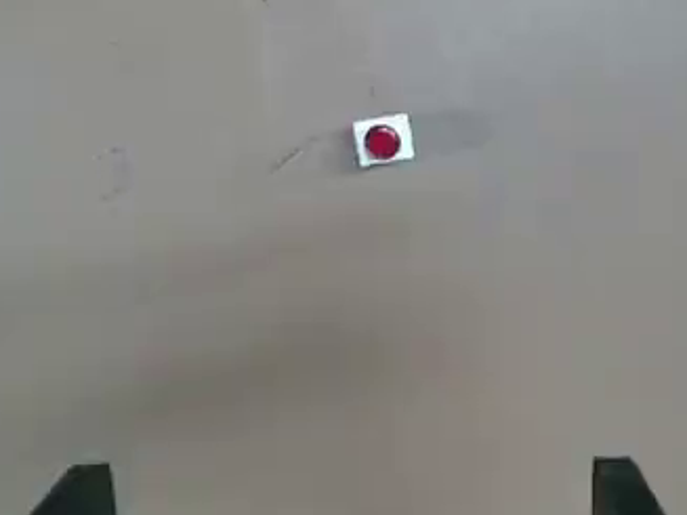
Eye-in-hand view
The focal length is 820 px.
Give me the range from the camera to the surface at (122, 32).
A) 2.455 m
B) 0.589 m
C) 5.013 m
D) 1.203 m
B)
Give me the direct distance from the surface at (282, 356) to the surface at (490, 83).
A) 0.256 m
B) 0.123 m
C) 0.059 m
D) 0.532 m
A)
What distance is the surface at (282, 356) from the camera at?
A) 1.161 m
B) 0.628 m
B)
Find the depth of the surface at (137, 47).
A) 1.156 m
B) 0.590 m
B)
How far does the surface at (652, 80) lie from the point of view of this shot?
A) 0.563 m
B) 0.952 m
A)
